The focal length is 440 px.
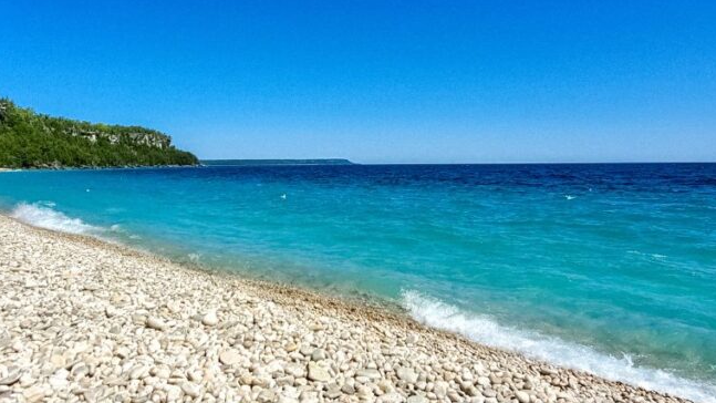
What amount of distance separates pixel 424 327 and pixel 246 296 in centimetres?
390

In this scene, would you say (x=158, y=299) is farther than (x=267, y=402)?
Yes

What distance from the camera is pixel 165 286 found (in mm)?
9771

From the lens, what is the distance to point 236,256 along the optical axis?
16.0 m

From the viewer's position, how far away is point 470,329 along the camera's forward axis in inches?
403

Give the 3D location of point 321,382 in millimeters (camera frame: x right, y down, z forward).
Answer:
(-545, 2357, 6128)

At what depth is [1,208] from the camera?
26.5m

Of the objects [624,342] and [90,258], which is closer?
[624,342]

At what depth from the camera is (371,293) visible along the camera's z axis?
12.3 m

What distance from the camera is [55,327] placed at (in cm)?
675

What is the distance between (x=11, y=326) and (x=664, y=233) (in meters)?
25.6

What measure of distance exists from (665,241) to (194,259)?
764 inches

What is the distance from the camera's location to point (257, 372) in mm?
6108

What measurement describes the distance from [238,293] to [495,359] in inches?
209

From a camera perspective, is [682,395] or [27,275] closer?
[682,395]

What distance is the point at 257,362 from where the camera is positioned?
6.43 metres

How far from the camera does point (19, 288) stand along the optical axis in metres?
8.45

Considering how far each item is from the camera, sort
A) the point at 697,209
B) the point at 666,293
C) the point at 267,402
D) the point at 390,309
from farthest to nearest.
the point at 697,209
the point at 666,293
the point at 390,309
the point at 267,402

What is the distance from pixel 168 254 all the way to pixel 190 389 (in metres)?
11.6

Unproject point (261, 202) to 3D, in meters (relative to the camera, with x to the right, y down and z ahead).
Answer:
(-8.20, -0.03, 36.17)

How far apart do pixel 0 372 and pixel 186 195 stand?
127 ft

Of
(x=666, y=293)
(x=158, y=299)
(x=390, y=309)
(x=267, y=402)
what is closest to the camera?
(x=267, y=402)

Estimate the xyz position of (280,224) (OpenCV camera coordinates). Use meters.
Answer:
(-4.35, 1.16, 23.84)
